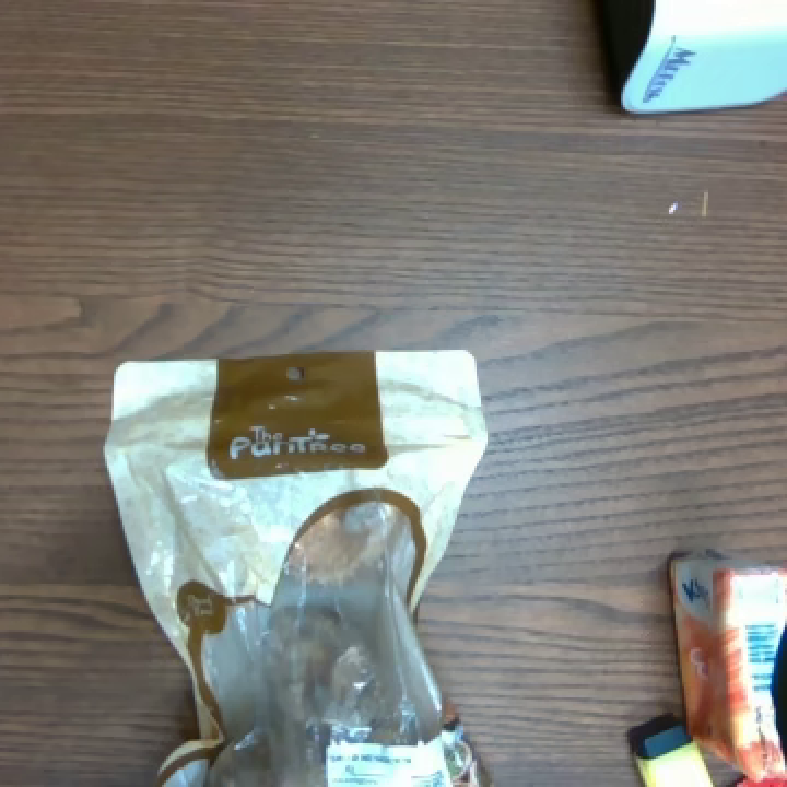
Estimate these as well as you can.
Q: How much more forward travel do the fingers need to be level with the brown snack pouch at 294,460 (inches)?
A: Roughly 6.5 in.
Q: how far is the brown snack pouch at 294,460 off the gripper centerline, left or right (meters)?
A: 0.025 m to the left.
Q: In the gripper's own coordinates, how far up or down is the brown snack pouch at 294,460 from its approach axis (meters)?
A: 0.072 m down.
